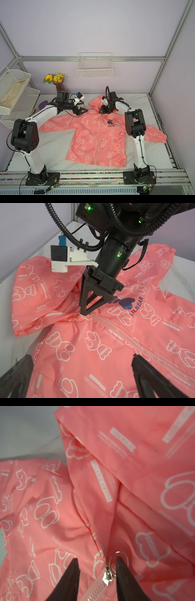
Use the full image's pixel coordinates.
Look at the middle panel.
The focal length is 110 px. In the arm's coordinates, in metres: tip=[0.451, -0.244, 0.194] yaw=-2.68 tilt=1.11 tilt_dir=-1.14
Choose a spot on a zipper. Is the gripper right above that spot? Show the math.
Zipper: pixel (133, 343)
Going straight down, the gripper lands at: (81, 375)
Error right in the picture ≈ 0.134 m
Error up in the picture ≈ 0.064 m
Picture right, in the arm's axes = (cos(yaw), sin(yaw)) = (cos(-2.68), sin(-2.68)) = (-0.895, -0.445)
Picture up, in the arm's axes = (-sin(yaw), cos(yaw)) = (0.445, -0.895)
Move = error right · picture right + error up · picture up = 0.134 · (-0.895, -0.445) + 0.064 · (0.445, -0.895) = (-0.091, -0.117) m
Goal = tip + move = (0.451, -0.244) + (-0.091, -0.117) = (0.360, -0.361) m
Length of the move = √((-0.091)² + (-0.117)²) = 0.148 m
Lined up (within 0.02 m)? 0.148 ≥ 0.02, so no
